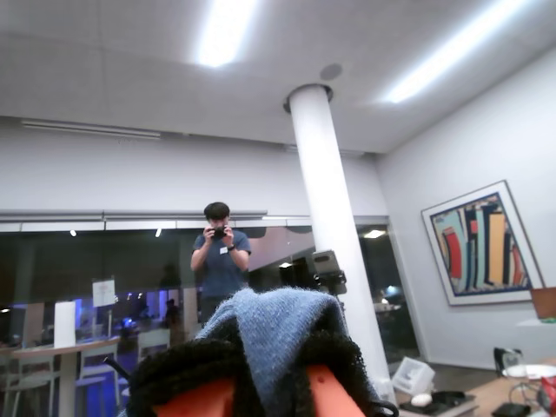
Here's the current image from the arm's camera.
In this image, is the point at (429, 78) over 1 m away from the camera?
A) No
B) Yes
-> B
Checking: how far is the point at (88, 60) from my camera right now?
A) 2.45 m
B) 5.18 m
C) 10.96 m
-> A
The point at (447, 49) is how far from the camera?
A) 1.42 m
B) 0.99 m
C) 2.02 m
D) 2.89 m
-> D
how much deeper in the frame is the point at (439, 226) than the point at (321, 24)
A) 0.87 m
B) 1.65 m
-> B
Please give distance of the point at (88, 60) from the point at (451, 109).
A) 0.50 m
B) 4.28 m
C) 2.09 m
D) 1.02 m
-> B
